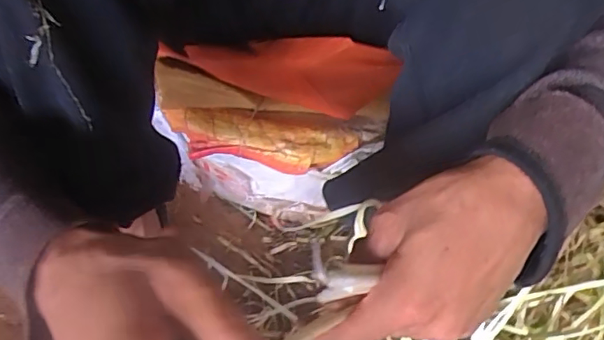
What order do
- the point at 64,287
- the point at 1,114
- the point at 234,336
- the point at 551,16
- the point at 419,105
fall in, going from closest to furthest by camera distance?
1. the point at 234,336
2. the point at 64,287
3. the point at 551,16
4. the point at 1,114
5. the point at 419,105

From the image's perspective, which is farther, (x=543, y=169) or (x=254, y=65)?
(x=254, y=65)

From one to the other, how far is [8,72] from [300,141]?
0.294 meters

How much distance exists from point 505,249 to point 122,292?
0.540 ft

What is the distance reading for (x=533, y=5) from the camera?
0.259 meters

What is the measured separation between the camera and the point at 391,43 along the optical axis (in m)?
0.361

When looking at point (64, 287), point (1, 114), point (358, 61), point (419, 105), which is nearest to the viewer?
point (64, 287)

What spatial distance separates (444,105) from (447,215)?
0.113 metres

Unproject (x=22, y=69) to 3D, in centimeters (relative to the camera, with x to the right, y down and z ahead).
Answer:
(-15.4, -5.5, 29.5)

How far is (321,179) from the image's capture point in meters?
0.580

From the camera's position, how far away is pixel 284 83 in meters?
0.509

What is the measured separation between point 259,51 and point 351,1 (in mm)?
111

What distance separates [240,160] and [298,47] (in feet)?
0.484

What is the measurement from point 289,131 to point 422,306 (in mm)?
334

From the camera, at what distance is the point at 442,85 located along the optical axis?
32.3 cm

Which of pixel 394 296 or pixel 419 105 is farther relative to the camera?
pixel 419 105

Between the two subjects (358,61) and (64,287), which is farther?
(358,61)

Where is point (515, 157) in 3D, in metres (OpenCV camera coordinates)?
(0.097, -0.006, 0.244)

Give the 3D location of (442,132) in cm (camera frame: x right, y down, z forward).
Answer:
(8.9, -2.4, 34.1)

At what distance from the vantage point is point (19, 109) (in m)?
0.319

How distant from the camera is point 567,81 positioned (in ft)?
0.885

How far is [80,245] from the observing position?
230 mm

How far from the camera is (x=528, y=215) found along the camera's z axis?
0.804 ft
